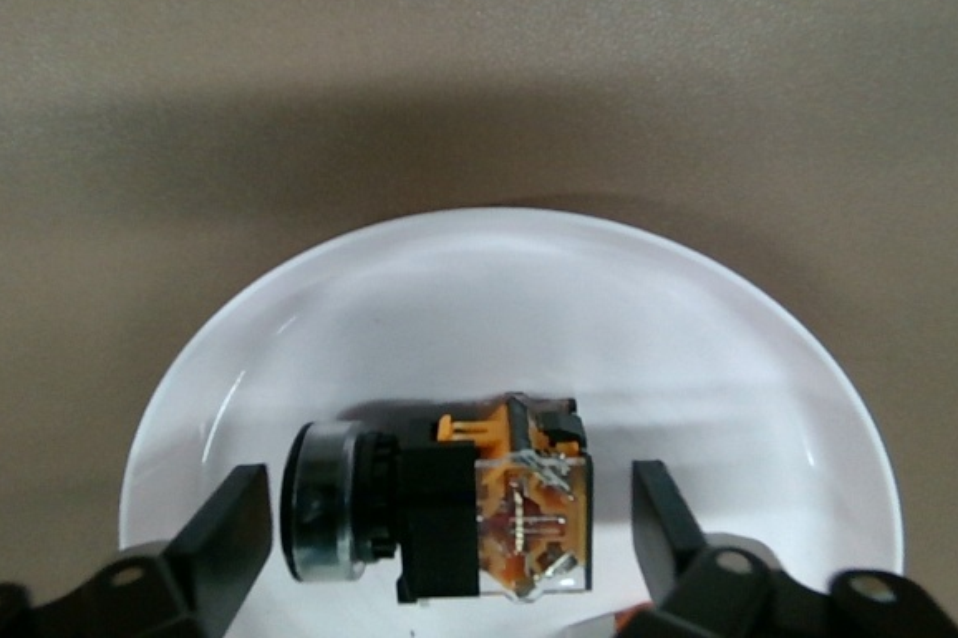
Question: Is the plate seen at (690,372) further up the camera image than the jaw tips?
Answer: yes

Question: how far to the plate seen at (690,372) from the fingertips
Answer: approximately 6.6 cm

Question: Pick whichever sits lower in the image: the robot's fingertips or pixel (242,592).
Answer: pixel (242,592)

